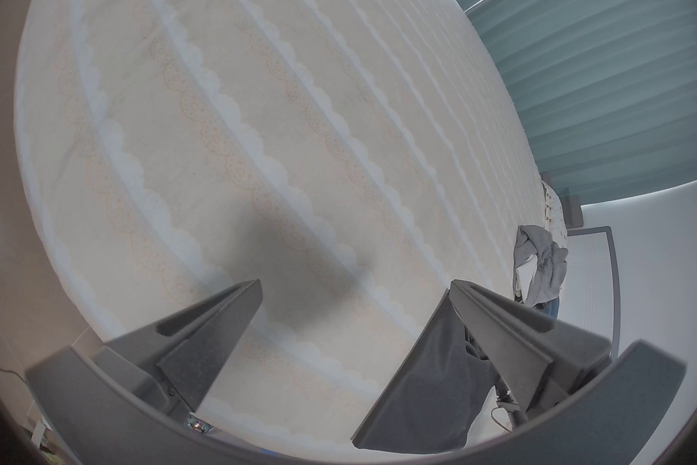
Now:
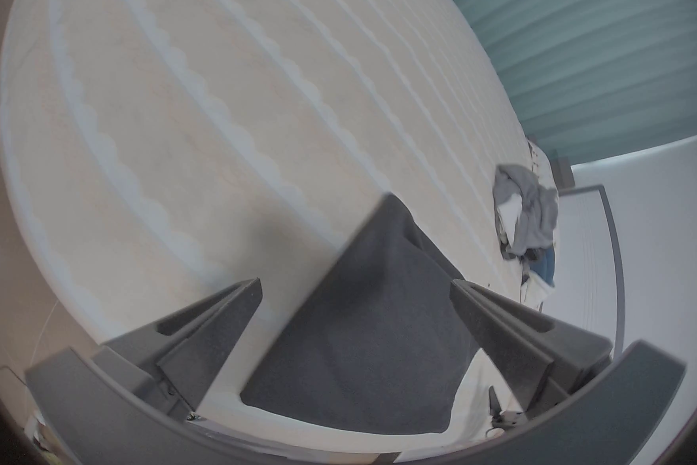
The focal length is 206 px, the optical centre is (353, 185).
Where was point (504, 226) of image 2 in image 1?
[520, 284]
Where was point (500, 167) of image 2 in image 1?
[521, 228]
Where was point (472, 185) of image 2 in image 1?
[500, 255]
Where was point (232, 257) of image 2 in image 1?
[359, 362]
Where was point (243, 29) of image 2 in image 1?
[353, 155]
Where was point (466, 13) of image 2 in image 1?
[492, 53]
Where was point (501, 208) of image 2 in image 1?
[519, 269]
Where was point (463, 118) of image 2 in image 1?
[498, 192]
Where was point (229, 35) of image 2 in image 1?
[343, 164]
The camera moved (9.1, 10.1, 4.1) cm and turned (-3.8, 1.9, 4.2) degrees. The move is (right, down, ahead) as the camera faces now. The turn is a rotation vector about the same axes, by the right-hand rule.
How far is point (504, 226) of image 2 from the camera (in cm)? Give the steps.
Match in image 1: (520, 284)
Lens distortion: too large to triangulate
Estimated depth ~ 38.1 cm
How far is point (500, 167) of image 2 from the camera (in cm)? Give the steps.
Match in image 1: (521, 228)
Lens distortion: too large to triangulate
Estimated depth ~ 45.5 cm
